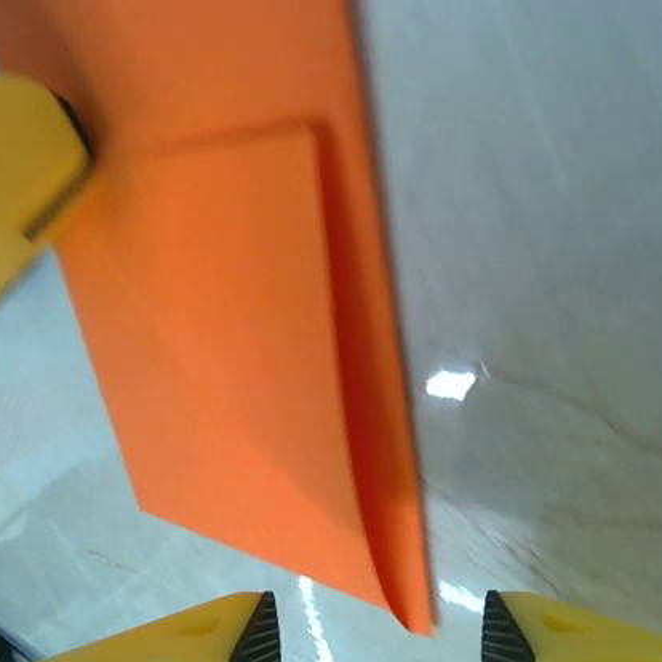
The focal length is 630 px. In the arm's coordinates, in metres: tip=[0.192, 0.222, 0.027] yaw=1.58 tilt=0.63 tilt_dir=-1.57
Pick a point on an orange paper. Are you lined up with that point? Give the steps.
Orange paper: pixel (223, 248)
Spot straight below the gripper: (446, 550)
Gap right in the image ≈ -0.045 m
Gap up in the image ≈ 0.046 m
Image right, in the arm's axes = (cos(yaw), sin(yaw)) = (cos(1.58), sin(1.58)) = (-0.009, 1.000)
Image up, in the arm's axes = (-sin(yaw), cos(yaw)) = (-1.000, -0.009)
Move = gap right × image right + gap up × image up = -0.045 × (-0.009, 1.000) + 0.046 × (-1.000, -0.009) = (-0.046, -0.045) m
Goal = tip + move = (0.192, 0.222) + (-0.046, -0.045) = (0.146, 0.177) m
Length of the move = √((-0.046)² + (-0.045)²) = 0.064 m
Lined up (within 0.02 m)? 0.064 ≥ 0.02, so no
